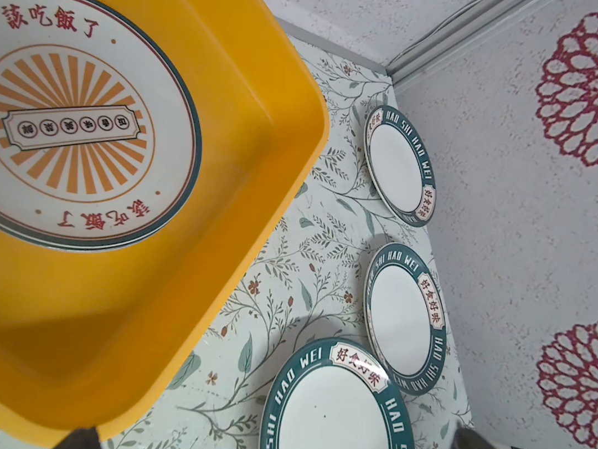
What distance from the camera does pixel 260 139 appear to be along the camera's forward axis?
397mm

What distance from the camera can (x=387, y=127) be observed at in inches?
23.42

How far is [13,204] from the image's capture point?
8.36 inches

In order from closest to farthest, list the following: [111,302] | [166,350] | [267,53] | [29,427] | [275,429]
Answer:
[29,427]
[166,350]
[111,302]
[275,429]
[267,53]

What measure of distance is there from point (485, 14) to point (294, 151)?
1.436 ft

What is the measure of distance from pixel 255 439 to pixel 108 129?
0.267m

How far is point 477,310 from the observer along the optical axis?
25.12 inches

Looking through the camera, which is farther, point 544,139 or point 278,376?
point 544,139

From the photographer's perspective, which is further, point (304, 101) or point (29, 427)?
point (304, 101)

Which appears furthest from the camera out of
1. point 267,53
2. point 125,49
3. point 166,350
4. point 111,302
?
point 267,53

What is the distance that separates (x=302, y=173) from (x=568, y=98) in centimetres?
45.2

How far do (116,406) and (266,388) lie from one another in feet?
0.541

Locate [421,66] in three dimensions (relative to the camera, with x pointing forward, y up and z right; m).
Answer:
(0.683, 0.261, 0.213)

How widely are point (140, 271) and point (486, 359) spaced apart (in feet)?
1.896

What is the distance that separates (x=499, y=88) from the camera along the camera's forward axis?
2.013ft

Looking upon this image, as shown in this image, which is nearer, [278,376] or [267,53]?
[278,376]

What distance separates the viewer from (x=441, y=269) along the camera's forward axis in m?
0.680

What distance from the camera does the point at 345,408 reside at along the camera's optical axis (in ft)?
1.296

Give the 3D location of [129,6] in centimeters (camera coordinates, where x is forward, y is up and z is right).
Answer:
(32.6, 18.0, -15.2)

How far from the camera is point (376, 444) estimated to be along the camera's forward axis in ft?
1.361

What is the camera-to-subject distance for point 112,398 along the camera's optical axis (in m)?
0.205

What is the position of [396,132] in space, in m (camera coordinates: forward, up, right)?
(0.608, 0.136, 0.151)

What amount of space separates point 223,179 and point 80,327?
6.78 inches
